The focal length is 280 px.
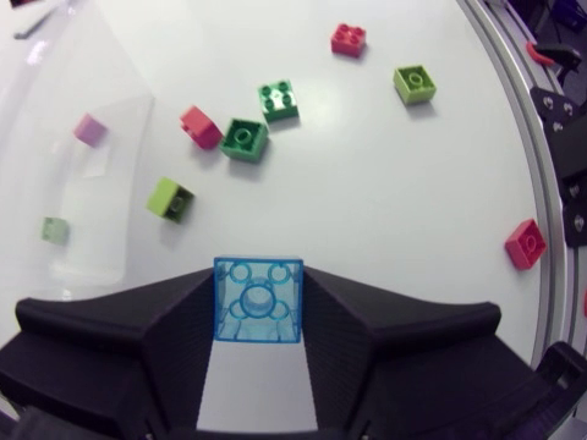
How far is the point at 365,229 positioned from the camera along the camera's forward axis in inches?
8.53

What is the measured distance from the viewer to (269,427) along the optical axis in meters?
0.188

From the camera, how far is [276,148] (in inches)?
9.49

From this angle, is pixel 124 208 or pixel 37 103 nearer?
pixel 37 103

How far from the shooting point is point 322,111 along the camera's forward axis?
0.244 metres

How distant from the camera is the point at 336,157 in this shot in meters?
0.233

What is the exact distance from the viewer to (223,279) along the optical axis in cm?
9.8

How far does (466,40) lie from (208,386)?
470 millimetres

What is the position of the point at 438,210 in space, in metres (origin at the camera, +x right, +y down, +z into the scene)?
(0.123, -0.006, 0.212)

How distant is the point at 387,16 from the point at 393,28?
0.087 feet

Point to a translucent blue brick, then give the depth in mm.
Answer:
[259, 301], 99 mm

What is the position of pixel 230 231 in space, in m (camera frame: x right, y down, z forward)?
(-0.053, 0.010, 0.229)

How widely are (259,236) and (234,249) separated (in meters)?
0.024

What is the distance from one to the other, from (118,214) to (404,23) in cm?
40.2

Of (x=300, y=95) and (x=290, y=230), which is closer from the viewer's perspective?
(x=290, y=230)

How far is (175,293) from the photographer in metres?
0.065

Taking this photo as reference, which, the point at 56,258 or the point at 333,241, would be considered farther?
the point at 56,258

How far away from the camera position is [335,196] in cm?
22.5
